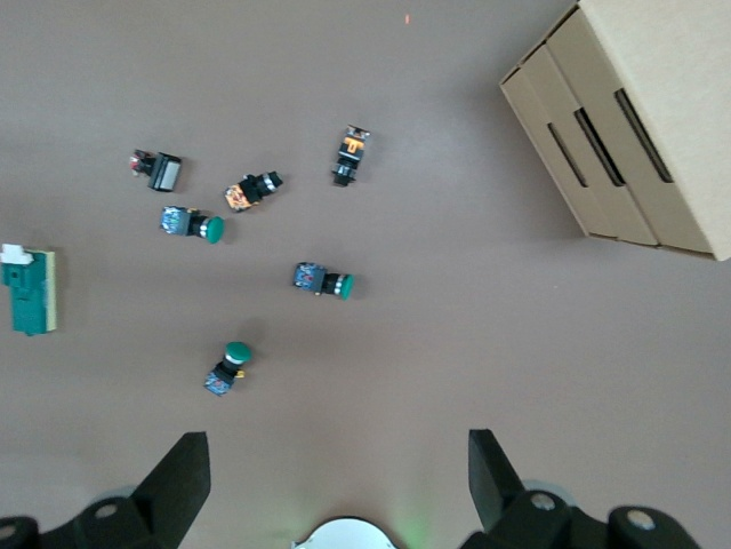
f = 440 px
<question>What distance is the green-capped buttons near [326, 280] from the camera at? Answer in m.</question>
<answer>0.62 m</answer>
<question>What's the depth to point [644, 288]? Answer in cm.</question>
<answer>62 cm</answer>
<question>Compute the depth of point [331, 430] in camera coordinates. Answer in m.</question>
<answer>0.68 m</answer>
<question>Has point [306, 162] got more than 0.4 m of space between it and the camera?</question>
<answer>Yes</answer>
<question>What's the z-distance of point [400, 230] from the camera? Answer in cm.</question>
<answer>62 cm</answer>
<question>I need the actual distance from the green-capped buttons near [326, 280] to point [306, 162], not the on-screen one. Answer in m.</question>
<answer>0.17 m</answer>
